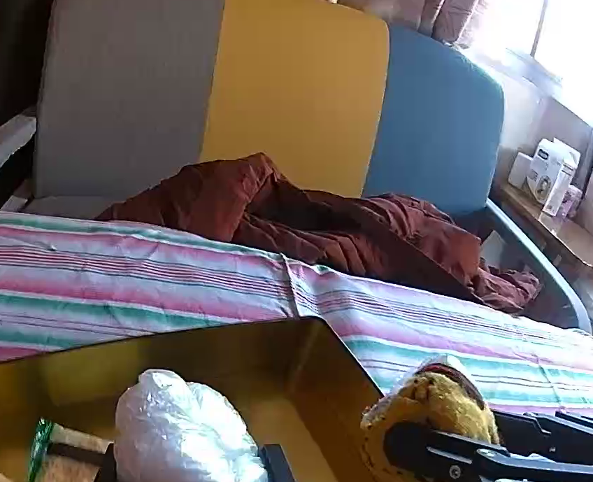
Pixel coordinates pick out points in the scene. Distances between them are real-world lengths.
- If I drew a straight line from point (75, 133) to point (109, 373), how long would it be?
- 771mm
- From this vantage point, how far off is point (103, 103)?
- 845mm
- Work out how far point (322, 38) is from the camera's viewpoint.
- 908mm
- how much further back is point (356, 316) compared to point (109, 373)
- 180mm
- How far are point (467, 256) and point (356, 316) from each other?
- 327mm
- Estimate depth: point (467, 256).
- 666mm
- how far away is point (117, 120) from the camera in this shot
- 861mm
